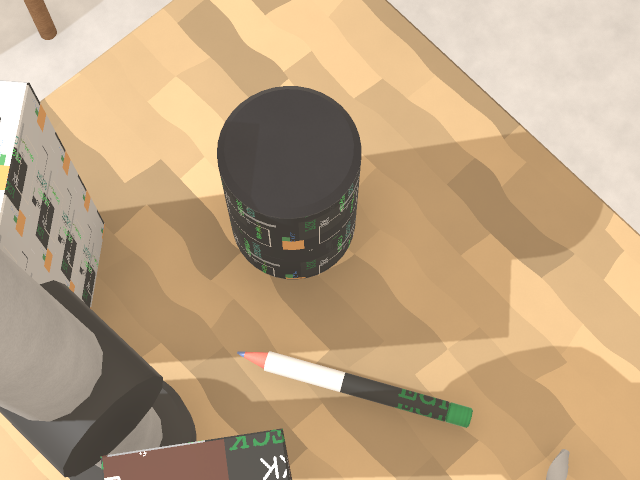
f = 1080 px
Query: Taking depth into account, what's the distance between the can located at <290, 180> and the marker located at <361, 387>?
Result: 135 millimeters.
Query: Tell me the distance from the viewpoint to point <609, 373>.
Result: 622 millimeters.
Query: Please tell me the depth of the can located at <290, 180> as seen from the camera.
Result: 543 millimeters.
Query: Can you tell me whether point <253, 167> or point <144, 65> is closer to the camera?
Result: Point <253, 167>.
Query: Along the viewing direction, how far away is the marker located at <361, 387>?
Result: 607 millimeters.
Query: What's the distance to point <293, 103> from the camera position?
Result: 557 millimeters.
